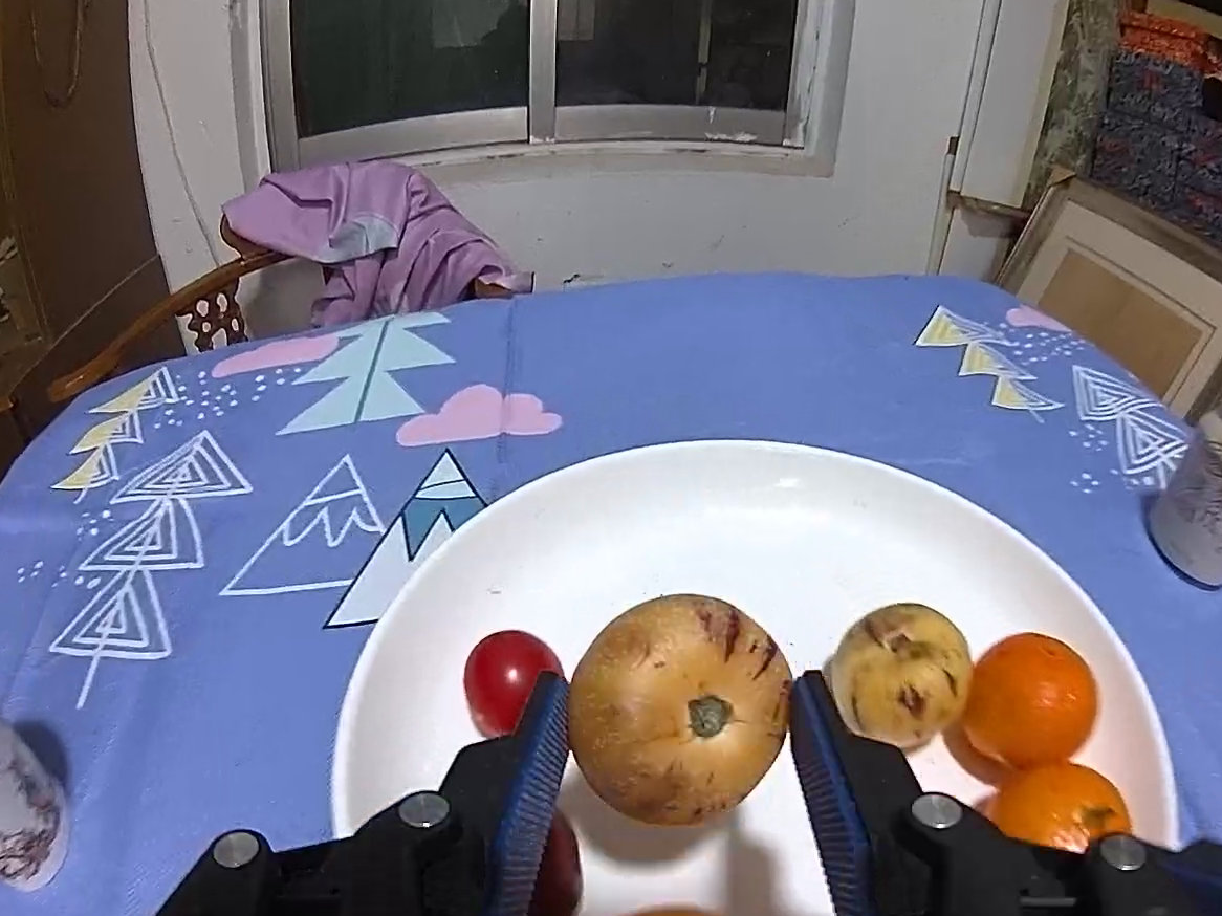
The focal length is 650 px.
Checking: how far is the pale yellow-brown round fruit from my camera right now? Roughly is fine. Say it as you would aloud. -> One hundred eight millimetres
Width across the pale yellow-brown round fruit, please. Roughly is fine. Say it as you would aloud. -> Forty millimetres
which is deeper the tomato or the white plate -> The white plate
